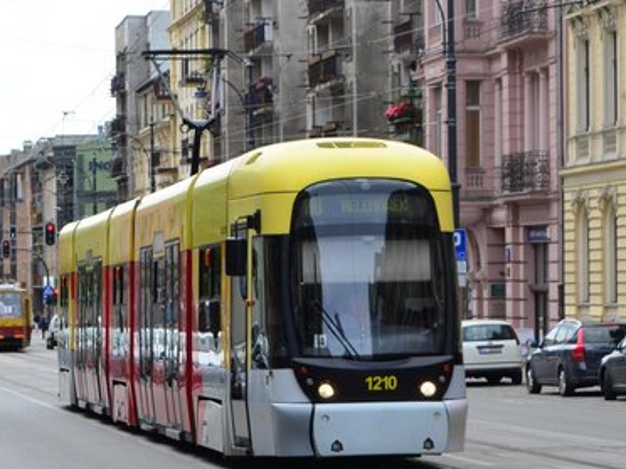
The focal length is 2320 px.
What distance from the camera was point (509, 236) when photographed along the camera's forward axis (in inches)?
2465

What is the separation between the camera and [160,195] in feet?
91.2

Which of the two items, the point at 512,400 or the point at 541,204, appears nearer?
the point at 512,400

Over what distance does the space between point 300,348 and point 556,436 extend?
8.27 metres

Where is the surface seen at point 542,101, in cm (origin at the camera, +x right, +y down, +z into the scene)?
(604, -349, 6087)

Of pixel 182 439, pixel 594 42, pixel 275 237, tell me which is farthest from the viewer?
pixel 594 42

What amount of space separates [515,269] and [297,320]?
42389 mm

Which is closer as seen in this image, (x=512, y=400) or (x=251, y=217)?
(x=251, y=217)

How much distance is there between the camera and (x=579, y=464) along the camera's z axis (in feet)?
73.6

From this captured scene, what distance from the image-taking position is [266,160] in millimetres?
21507

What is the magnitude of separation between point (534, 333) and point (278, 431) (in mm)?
40901

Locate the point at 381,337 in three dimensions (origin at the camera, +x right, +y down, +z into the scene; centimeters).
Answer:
(61, 91, 2067)

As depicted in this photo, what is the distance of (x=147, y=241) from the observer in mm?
28592

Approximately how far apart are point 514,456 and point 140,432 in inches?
330

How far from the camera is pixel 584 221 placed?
5763 cm

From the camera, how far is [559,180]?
59258 mm

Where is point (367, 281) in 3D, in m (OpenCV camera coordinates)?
(0.49, 0.42, 20.73)

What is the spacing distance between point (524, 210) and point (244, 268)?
41.2m

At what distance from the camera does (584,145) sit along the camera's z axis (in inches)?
2244

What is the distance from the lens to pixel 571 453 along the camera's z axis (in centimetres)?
2450

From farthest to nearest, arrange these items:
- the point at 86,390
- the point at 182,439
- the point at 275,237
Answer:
the point at 86,390, the point at 182,439, the point at 275,237

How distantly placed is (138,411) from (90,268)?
5.75 m

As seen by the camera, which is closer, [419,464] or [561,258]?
[419,464]
